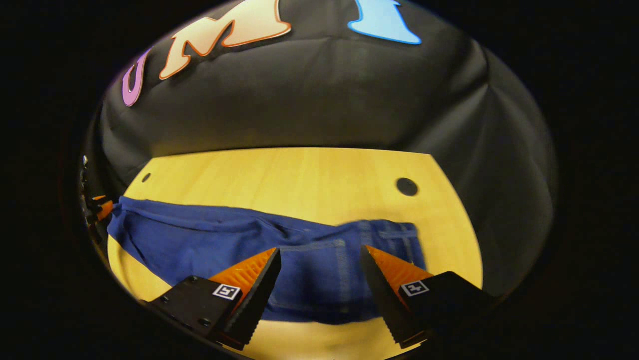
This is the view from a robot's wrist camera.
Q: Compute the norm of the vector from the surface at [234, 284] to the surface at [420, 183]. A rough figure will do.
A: 37cm
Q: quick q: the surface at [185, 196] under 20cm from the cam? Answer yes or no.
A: no
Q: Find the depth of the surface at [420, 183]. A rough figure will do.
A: 31cm
